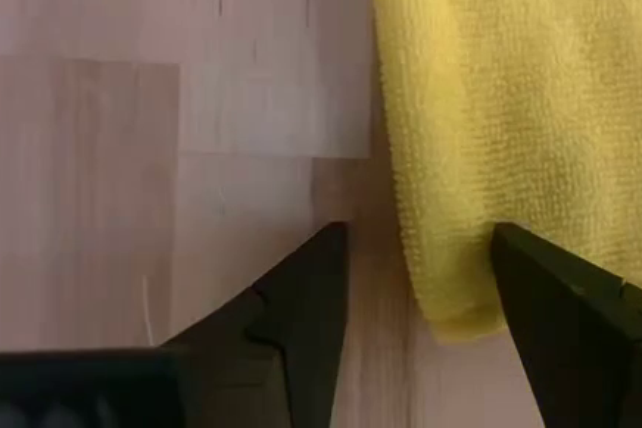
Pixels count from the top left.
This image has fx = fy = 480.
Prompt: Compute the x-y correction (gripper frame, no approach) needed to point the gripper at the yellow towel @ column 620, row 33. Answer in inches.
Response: right 1.7 inches and up 1.8 inches

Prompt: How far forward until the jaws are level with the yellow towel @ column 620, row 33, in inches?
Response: 0.7 inches

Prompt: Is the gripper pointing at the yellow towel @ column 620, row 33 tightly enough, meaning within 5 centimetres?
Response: no

